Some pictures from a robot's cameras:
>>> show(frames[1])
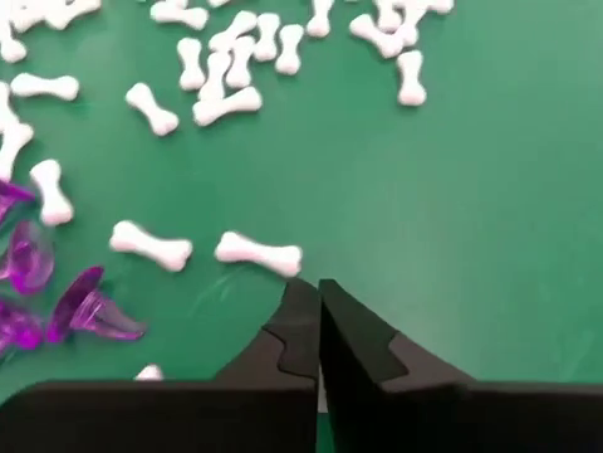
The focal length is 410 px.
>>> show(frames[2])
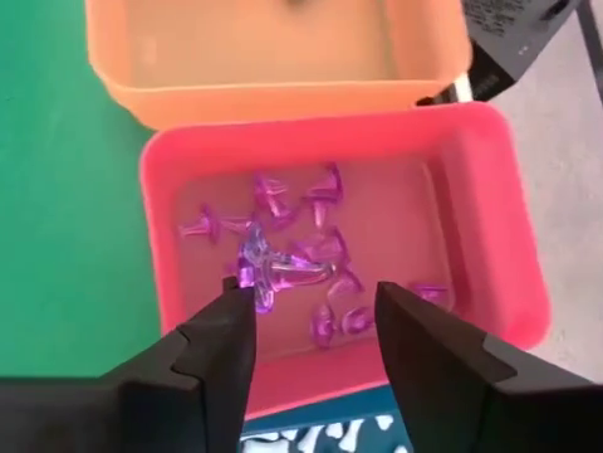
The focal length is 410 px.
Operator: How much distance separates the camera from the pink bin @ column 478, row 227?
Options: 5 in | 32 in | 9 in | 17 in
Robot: 9 in
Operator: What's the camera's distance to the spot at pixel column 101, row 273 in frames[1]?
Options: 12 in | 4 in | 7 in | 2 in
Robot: 4 in
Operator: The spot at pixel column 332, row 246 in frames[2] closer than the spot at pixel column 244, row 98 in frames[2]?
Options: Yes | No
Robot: No
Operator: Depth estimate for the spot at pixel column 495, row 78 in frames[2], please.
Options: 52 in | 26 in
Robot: 26 in
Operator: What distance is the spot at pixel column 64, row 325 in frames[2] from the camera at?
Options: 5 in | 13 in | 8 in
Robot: 8 in
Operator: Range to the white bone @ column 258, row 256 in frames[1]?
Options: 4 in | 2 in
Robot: 4 in
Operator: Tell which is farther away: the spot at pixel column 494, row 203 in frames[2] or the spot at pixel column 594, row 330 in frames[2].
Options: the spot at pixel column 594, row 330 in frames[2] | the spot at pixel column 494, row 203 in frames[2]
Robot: the spot at pixel column 594, row 330 in frames[2]
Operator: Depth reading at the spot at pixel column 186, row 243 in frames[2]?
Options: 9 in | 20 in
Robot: 9 in
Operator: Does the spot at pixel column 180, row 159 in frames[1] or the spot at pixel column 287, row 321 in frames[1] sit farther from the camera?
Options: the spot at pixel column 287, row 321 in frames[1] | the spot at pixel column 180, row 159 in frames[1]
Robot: the spot at pixel column 180, row 159 in frames[1]
